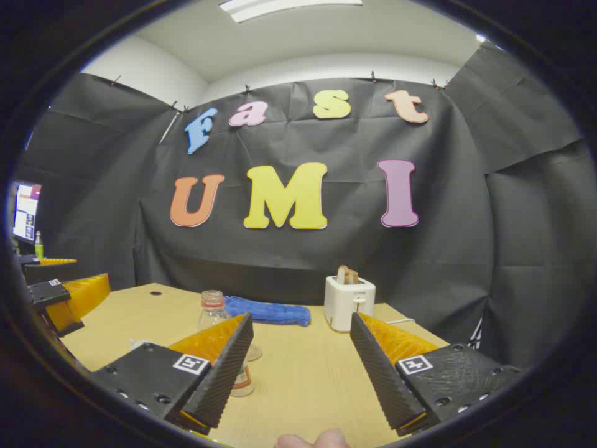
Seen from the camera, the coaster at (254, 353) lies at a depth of 37.4 cm.
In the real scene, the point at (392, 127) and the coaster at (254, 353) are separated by 108.2 cm, point to point.
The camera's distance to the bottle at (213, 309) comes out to 21.5 cm.
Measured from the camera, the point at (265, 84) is 110.2 cm away.
